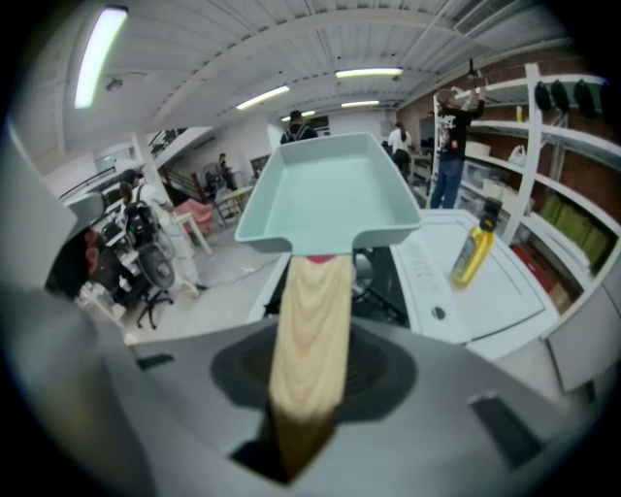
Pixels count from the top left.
Input: How far from the camera would you say the pan seen at (324,194) is? Roughly is fine.
Output: Seen from the camera, the pan seen at (324,194) lies at a depth of 155 mm.
Input: Is the spot at (424,239) nearer to the point the photo was taken from than the spot at (269,115)?
Output: Yes
Input: I want to know how far the pan seen at (324,194) is from the spot at (269,115). Roughly is fine.
Output: As the crow flies, the pan seen at (324,194) to the spot at (269,115) is 6434 mm.
Input: please estimate depth for the spot at (245,143)
Roughly is fine.
Output: Measured from the camera, the spot at (245,143) is 4546 mm away.
Input: So how far away from us is the spot at (414,246) in this picture? Roughly is fine.
Output: The distance between the lens and the spot at (414,246) is 280 mm.
Input: What depth would a depth sensor at the camera report for the spot at (251,280)? Roughly is fine.
Output: The distance between the lens and the spot at (251,280) is 1587 mm.
Input: What distance separates the spot at (333,130) from the camera? Roughly is fine.
Output: From the lens, the spot at (333,130) is about 4966 mm away.
